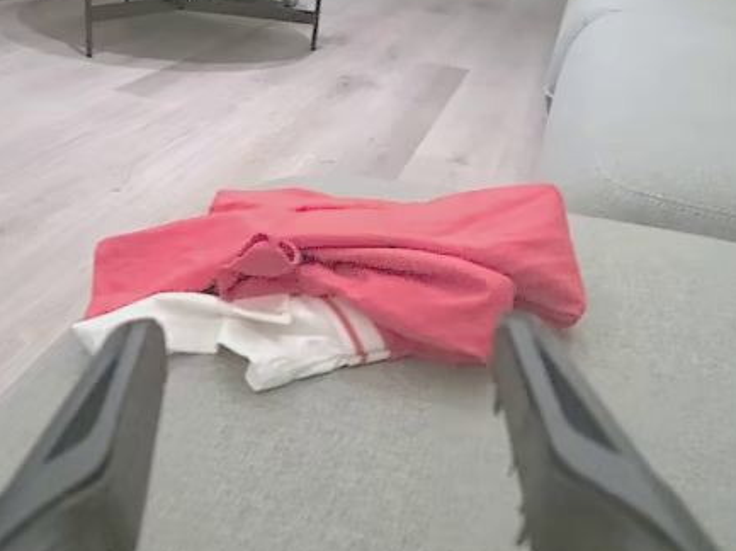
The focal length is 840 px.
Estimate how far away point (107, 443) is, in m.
0.085
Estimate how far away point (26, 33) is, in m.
2.245
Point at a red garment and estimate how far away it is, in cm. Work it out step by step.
Location: (463, 255)
Opposite edges: (93, 280), (578, 273)
Size in the image = sqrt((578 - 93)^2 + (280 - 273)^2) = 485 px
Actual size: about 23.7 cm
Distance from the camera = focal length * actual size / size in the image = 840 * 23.7 / 485 = 41.0 cm
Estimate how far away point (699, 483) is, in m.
0.324
